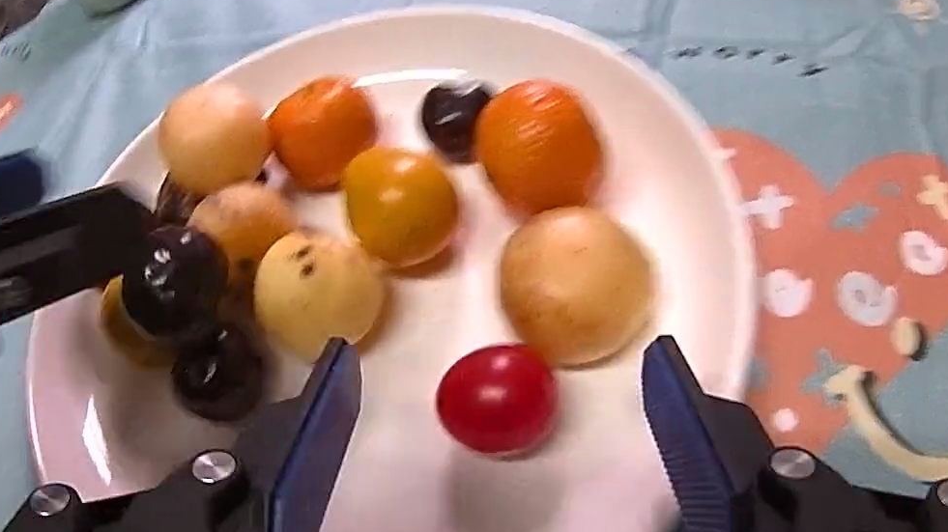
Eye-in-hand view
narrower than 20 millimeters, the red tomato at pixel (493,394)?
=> no
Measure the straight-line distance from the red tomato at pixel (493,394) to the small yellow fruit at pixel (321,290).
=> ~58 millimeters
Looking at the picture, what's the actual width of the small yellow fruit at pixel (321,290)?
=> ~38 millimeters
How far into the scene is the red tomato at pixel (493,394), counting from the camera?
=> ~142 millimeters
